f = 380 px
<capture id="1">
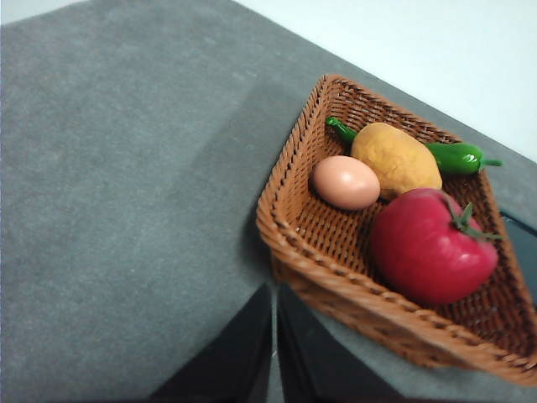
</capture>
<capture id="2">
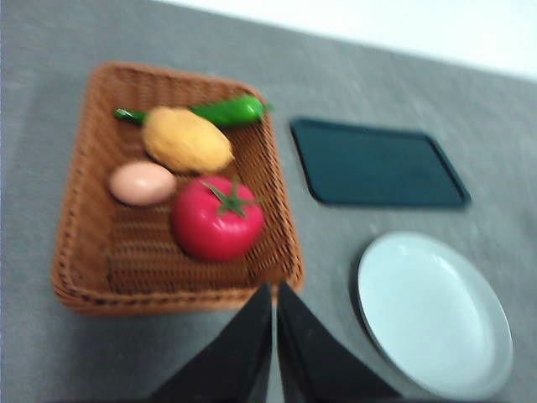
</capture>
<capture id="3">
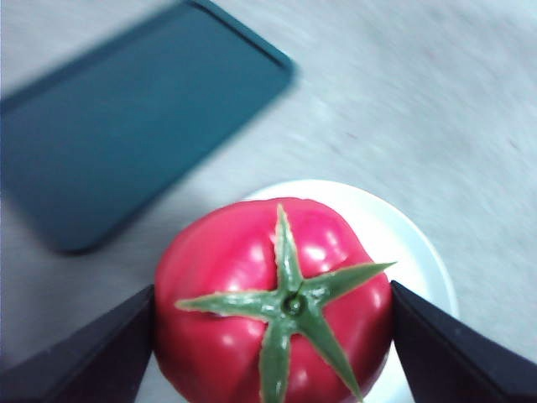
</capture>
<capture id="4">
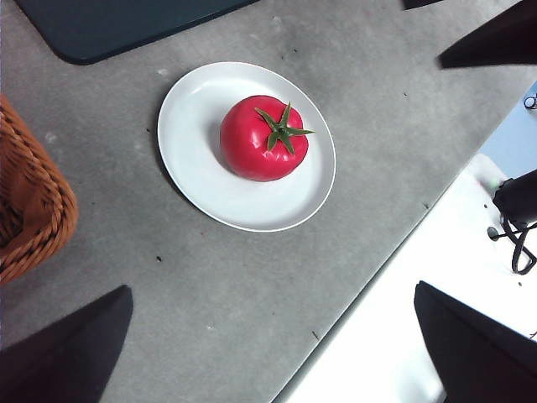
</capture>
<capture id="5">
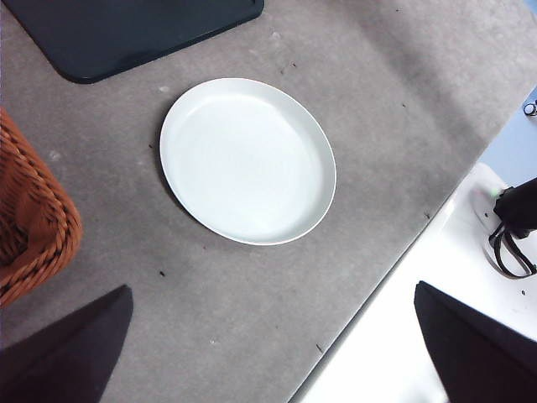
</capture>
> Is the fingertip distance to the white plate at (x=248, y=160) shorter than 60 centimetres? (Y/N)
Y
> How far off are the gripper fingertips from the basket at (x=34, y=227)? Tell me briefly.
The basket at (x=34, y=227) lies roughly 22.9 centimetres from the fingertips.
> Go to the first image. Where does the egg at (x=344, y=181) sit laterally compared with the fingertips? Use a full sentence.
The horizontal offset in the image from the tool tip to the egg at (x=344, y=181) is 5.5 centimetres to the right.
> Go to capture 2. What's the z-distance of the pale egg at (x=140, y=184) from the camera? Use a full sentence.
The scene depth at the pale egg at (x=140, y=184) is 35.7 centimetres.
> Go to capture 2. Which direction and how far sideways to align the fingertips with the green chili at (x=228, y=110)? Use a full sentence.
The arm's lateral step to align the jaws with the green chili at (x=228, y=110) is 5.4 centimetres to the left.
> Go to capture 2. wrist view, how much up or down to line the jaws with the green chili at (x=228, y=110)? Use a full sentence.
Measured in the wrist cam image, the green chili at (x=228, y=110)'s vertical distance from the end effector's aim line is 1.6 centimetres up.
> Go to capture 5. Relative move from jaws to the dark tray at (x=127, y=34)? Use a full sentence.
The move that takes the tool tip to the dark tray at (x=127, y=34), in its own frame, is 15.3 centimetres to the left, 9.4 centimetres up and 32.6 centimetres forward.
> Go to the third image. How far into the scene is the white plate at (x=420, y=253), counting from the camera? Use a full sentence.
Looking through the camera, the white plate at (x=420, y=253) is about 30.0 centimetres away.
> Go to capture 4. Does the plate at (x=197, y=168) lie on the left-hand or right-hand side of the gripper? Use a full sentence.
Relative to the end effector, the plate at (x=197, y=168) falls on the left.
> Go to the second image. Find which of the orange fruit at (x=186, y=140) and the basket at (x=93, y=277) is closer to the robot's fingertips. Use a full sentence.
Of the basket at (x=93, y=277) and the orange fruit at (x=186, y=140), the fingertips are closer to the basket.
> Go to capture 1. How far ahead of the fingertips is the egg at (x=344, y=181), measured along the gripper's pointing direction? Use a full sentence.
The fingertips would come level with the egg at (x=344, y=181) after a forward move of 18.8 centimetres.
